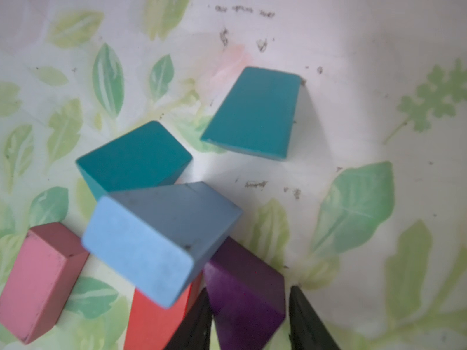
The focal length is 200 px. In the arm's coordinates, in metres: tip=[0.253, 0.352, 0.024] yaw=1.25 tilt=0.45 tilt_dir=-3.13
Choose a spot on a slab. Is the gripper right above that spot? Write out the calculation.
Slab: at (52, 258)
Where the gripper would land: (251, 294)
Gap right in the picture ≈ -0.113 m
Gap up in the picture ≈ 0.009 m
Picture right, in the arm's axes = (cos(yaw), sin(yaw)) = (cos(1.25), sin(1.25)) = (0.315, 0.949)
Picture up, in the arm's axes = (-sin(yaw), cos(yaw)) = (-0.949, 0.315)
Move = gap right · picture right + gap up · picture up = -0.113 · (0.315, 0.949) + 0.009 · (-0.949, 0.315) = (-0.044, -0.104) m
New position = tip + move = (0.253, 0.352) + (-0.044, -0.104) = (0.209, 0.248) m
Distance to move = √((-0.044)² + (-0.104)²) = 0.113 m
Lined up (within 0.02 m)? 0.113 ≥ 0.02, so no
